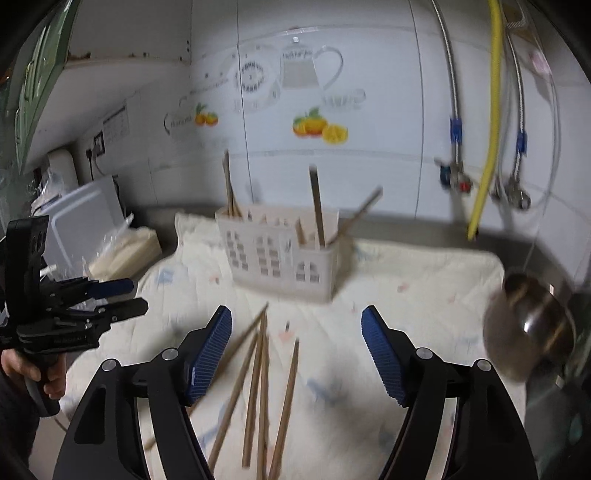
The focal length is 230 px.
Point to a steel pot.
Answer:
(532, 329)

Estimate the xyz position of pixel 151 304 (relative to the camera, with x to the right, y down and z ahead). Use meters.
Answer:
(-0.283, 0.105, 0.376)

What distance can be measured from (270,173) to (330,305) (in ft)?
0.90

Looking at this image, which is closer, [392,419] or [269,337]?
[392,419]

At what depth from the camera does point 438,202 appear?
1.153 feet

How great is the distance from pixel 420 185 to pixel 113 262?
0.69 metres

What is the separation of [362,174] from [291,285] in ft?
0.75

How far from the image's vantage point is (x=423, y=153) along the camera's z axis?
0.32m

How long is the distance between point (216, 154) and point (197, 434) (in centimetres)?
49.8

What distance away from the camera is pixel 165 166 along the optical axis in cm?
49.6

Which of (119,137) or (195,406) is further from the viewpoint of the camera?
(119,137)

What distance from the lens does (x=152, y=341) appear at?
0.987 feet

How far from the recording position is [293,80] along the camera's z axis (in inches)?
12.56

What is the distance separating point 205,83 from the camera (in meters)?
0.35

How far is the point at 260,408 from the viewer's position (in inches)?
8.46

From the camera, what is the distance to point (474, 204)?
323 mm

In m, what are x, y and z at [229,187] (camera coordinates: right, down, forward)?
(-0.115, -0.112, 0.380)

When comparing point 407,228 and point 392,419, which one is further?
point 407,228

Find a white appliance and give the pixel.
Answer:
(81,222)
